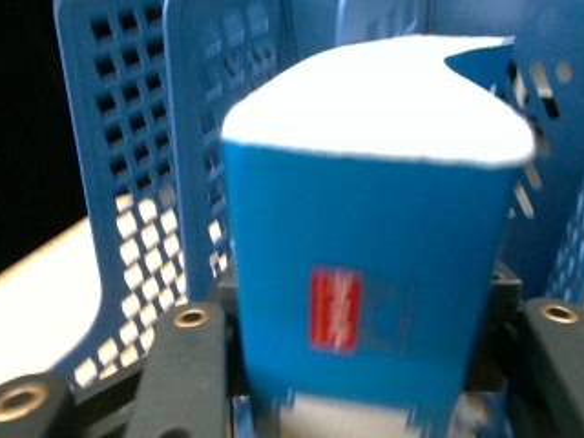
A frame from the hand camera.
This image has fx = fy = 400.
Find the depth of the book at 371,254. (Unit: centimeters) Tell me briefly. About 5.8 cm.
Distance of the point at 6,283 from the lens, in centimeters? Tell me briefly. Looks like 46.8 cm.
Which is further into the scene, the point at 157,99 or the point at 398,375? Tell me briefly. I'd go with the point at 157,99.
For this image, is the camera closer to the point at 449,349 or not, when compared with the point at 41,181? Yes
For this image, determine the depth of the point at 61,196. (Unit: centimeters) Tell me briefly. Approximately 125.8 cm.
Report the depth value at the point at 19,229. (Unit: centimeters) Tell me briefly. 117.7 cm or so.
